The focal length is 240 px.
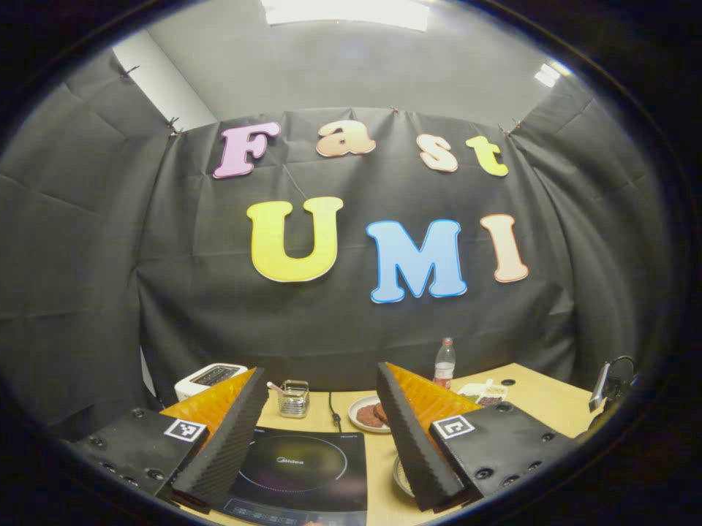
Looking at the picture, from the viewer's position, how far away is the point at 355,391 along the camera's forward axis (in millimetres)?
728

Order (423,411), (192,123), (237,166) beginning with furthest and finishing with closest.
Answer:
1. (192,123)
2. (237,166)
3. (423,411)

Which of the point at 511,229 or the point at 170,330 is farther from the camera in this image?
the point at 511,229

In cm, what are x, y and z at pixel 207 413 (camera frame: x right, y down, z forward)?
(-6.3, 8.1, 7.1)

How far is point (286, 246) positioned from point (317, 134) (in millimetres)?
625

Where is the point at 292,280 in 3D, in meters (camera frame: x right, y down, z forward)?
(-0.199, 0.067, 0.774)

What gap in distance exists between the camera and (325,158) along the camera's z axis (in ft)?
2.934

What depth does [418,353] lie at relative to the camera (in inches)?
30.31

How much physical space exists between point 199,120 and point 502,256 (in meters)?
2.720

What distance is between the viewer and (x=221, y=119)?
1.899 metres

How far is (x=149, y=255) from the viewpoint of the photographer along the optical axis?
0.704 meters

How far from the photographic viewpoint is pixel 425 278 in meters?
0.823

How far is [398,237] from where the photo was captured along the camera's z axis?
33.38 inches

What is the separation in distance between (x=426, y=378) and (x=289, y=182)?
1.014 meters

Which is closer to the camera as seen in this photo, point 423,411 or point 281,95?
point 423,411

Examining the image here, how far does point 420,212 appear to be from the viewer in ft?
2.889

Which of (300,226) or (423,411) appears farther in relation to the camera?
(300,226)

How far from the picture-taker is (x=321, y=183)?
871 millimetres

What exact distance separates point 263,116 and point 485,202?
120.7 cm

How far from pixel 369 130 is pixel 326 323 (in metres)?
0.985

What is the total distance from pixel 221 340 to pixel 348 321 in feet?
1.559

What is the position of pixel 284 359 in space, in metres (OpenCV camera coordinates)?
(-0.223, 0.386, 0.733)

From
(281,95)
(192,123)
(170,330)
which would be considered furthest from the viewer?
(281,95)
